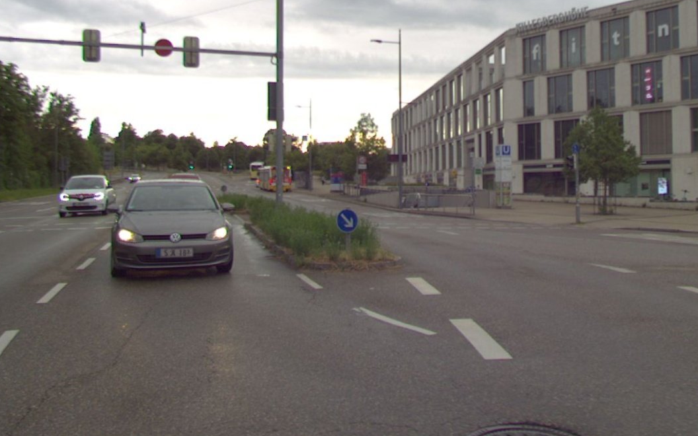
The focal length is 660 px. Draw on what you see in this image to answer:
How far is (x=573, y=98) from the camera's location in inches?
2180

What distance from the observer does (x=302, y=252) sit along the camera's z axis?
11612 millimetres

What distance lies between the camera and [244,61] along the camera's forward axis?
23.0 metres

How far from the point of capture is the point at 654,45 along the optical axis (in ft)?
162

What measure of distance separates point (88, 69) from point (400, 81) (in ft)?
64.8

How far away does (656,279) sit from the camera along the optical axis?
406 inches

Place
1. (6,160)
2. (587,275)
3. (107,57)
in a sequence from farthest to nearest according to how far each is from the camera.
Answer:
(6,160) > (107,57) > (587,275)

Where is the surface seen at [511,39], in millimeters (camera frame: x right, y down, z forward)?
(15620, -16601, 60755)

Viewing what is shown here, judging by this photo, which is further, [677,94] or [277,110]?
[677,94]

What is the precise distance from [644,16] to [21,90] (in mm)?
57764

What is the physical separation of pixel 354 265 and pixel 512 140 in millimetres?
52532

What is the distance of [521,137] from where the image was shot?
61.0 metres

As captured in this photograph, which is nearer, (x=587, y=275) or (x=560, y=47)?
(x=587, y=275)

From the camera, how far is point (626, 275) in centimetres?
1072

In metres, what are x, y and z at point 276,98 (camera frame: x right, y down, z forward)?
(-2.49, -4.07, 23.21)

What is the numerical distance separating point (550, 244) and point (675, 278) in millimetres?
7177

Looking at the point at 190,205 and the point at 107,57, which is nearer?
the point at 190,205

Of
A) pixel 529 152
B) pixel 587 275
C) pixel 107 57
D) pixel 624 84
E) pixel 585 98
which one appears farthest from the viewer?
pixel 529 152

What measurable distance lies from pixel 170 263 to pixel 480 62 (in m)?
63.4

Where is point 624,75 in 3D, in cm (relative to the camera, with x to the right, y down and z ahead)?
(2257, -1126, 5127)

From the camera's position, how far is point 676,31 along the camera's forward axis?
156ft

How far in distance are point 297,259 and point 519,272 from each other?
3.97 meters

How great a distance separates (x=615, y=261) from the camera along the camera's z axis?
13084 mm
